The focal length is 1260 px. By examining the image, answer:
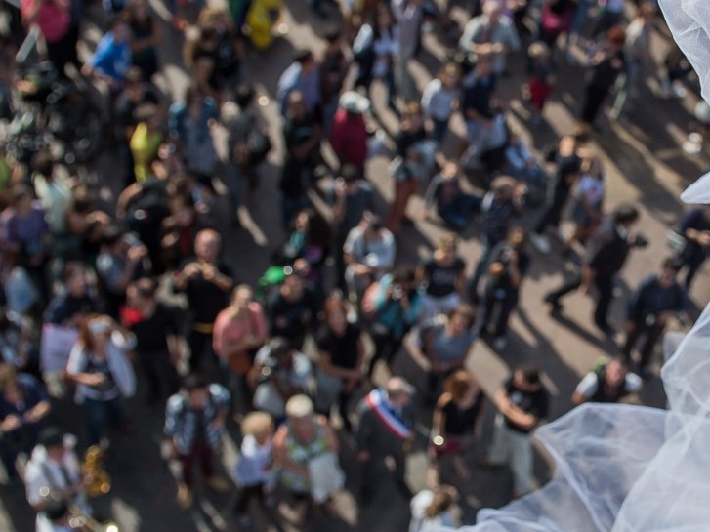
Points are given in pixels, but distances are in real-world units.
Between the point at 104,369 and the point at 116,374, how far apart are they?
0.10 metres

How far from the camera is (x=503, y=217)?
11.9m

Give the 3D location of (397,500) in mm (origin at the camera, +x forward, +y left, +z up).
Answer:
(10754, -378, -1987)

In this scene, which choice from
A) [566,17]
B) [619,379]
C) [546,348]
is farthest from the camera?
[566,17]

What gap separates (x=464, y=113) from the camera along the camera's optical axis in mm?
13441

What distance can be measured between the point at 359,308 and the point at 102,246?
7.18 feet

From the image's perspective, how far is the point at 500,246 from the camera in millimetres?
11847

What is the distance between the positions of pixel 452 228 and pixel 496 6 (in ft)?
9.43

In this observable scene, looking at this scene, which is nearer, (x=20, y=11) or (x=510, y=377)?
(x=510, y=377)

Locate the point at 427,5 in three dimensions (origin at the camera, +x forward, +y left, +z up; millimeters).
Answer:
(14998, -873, 3081)

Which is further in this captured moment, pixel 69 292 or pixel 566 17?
pixel 566 17

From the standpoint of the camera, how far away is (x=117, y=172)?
13336mm

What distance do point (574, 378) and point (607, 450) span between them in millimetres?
8880

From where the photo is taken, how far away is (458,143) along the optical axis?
46.2 feet

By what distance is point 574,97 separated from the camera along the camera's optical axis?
15.4 m

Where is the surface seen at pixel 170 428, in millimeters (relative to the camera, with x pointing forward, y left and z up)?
(10204, 1400, -1266)

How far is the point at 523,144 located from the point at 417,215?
1.70 m

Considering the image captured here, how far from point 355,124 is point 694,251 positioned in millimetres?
3480

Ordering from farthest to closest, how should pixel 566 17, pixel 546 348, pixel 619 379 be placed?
1. pixel 566 17
2. pixel 546 348
3. pixel 619 379

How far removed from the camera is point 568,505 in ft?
10.7

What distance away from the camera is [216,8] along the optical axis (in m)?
13.0

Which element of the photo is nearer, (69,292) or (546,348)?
(69,292)

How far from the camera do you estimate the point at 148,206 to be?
36.9ft
